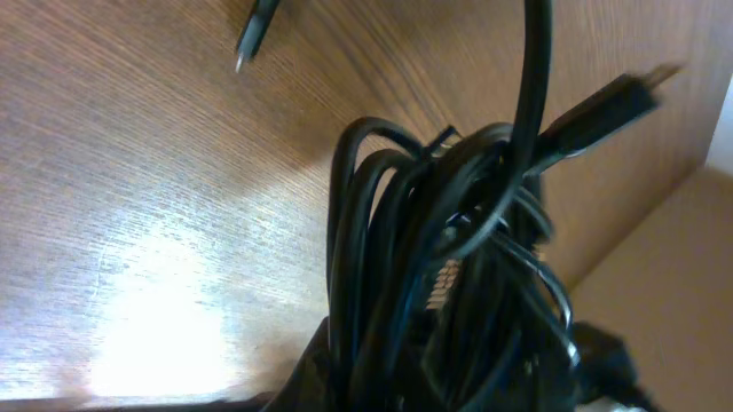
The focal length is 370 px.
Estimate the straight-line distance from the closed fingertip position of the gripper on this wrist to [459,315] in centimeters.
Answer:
7.9

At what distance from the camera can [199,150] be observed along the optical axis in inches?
8.16

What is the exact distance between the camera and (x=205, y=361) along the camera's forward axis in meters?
0.315

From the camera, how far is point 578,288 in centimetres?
86.2

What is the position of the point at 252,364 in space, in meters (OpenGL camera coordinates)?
(-0.111, -0.151, -0.355)

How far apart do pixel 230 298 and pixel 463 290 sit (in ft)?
0.640

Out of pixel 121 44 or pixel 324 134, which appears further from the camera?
pixel 324 134

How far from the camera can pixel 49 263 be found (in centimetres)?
20.0

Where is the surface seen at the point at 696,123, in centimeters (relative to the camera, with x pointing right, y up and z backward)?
(55.6, 14.2, -62.1)

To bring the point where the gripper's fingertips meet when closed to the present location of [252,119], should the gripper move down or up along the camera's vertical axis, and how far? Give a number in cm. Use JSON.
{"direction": "up", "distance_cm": 8.4}

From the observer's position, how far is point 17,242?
18.5cm

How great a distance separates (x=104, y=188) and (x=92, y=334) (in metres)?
0.114

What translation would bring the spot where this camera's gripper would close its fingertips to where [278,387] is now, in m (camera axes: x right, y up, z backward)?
(-0.097, -0.164, -0.311)

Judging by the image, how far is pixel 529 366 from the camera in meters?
0.162

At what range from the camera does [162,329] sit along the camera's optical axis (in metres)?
0.269

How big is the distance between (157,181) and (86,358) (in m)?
0.145

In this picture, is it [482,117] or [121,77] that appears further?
[482,117]

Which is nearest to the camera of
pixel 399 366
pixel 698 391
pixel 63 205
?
pixel 399 366

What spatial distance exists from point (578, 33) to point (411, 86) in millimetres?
178

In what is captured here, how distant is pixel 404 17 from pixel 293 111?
8.8 centimetres

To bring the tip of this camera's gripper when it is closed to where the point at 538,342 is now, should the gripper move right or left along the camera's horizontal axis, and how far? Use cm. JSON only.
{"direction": "right", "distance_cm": 7.6}

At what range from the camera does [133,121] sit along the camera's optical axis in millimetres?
181

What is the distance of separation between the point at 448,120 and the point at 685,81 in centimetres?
42.8

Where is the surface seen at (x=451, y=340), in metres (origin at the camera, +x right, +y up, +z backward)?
(0.036, -0.057, -0.160)

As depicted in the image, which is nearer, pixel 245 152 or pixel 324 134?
pixel 245 152

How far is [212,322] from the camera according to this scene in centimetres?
29.3

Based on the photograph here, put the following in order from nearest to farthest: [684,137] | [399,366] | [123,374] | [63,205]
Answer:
[399,366], [63,205], [123,374], [684,137]
